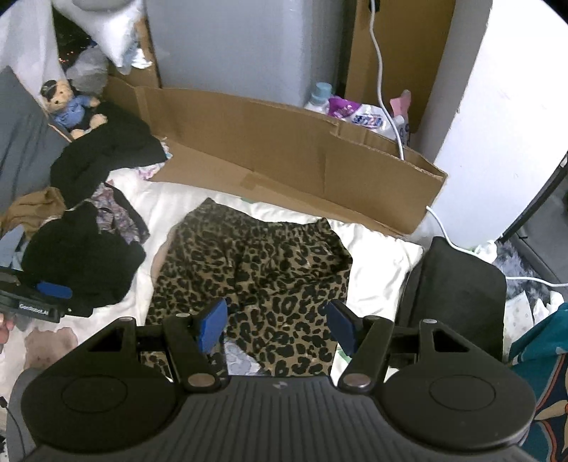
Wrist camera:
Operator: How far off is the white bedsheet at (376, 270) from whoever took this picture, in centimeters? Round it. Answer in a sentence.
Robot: In camera coordinates, the white bedsheet at (376, 270) has a depth of 52 centimeters.
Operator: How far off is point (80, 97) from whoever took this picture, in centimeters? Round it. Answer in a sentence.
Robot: In camera coordinates, point (80, 97) has a depth of 62 centimeters.
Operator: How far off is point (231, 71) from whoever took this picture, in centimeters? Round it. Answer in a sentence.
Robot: In camera coordinates, point (231, 71) has a depth of 54 centimeters.
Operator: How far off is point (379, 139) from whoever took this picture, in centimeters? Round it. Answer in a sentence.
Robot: In camera coordinates, point (379, 139) has a depth of 47 centimeters.
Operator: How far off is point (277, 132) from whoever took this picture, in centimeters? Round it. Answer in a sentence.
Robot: In camera coordinates, point (277, 132) has a depth of 57 centimeters.
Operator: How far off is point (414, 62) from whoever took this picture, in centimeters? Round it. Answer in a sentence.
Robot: In camera coordinates, point (414, 62) has a depth of 54 centimeters.
